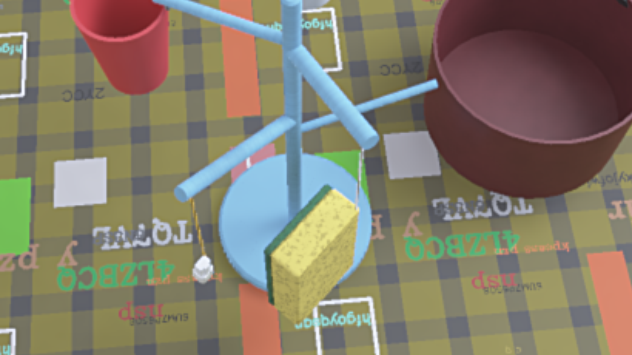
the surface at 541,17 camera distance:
1.044 metres
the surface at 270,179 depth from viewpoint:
0.976 metres
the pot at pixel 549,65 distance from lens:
1.048 metres
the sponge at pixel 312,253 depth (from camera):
0.749 metres
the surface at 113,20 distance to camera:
0.777 metres
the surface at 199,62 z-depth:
1.051 metres
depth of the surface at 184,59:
1.053 metres
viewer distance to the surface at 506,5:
1.029 metres
